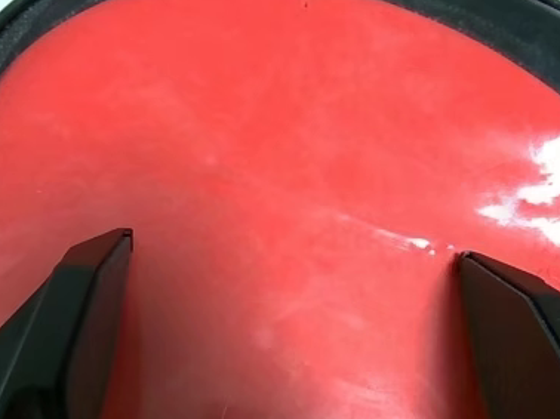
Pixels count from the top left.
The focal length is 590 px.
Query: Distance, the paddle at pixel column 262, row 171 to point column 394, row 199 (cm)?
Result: 3.0 cm
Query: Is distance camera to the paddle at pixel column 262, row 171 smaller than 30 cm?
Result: yep
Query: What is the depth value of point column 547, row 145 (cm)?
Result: 14.3 cm
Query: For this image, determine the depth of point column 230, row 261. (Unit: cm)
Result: 12.4 cm
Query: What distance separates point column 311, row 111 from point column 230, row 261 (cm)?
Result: 4.3 cm
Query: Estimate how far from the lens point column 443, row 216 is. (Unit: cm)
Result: 13.3 cm
